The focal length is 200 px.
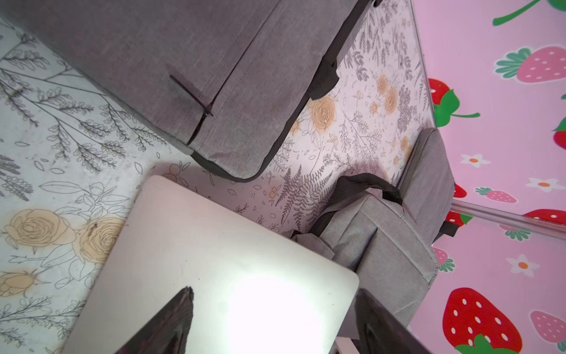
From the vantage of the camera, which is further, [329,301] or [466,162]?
[466,162]

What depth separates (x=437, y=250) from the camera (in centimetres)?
73.3

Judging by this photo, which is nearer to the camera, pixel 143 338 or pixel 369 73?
pixel 143 338

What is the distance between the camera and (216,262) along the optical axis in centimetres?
16.8

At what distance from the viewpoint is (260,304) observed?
0.177 meters

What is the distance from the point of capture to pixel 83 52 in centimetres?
10.8

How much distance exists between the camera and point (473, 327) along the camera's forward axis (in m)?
0.595

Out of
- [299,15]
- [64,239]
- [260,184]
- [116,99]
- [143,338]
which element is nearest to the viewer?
[143,338]

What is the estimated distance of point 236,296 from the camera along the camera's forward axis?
173 mm

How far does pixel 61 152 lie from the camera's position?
13.4 centimetres

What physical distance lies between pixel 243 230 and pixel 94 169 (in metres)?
0.118

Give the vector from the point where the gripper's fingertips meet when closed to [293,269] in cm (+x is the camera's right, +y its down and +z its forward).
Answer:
(1.5, 2.6, 8.7)

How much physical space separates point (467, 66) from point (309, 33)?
0.390 metres

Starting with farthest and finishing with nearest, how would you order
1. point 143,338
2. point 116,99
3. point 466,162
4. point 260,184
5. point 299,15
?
1. point 466,162
2. point 260,184
3. point 299,15
4. point 116,99
5. point 143,338

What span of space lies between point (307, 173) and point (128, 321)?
22.7 cm

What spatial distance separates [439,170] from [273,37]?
48.8cm

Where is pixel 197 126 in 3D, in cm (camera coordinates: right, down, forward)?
(-6.0, -3.8, 14.8)

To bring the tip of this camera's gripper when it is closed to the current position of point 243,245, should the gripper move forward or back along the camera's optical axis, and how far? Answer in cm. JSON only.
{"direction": "forward", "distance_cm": 7.6}

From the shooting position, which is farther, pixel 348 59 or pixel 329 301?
pixel 348 59

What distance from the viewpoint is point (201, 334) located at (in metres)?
0.168

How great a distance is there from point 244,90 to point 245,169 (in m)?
0.062

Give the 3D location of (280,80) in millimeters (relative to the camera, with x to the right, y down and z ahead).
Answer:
(3, -85, 178)

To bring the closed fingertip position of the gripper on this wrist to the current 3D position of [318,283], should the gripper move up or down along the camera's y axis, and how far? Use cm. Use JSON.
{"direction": "down", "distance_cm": 4.1}

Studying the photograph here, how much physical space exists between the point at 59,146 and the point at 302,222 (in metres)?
0.251

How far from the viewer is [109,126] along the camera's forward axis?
0.145 metres

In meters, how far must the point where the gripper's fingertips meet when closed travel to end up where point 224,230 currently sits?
0.086

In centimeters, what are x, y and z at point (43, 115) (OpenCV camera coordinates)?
(-14.9, -4.0, 12.6)
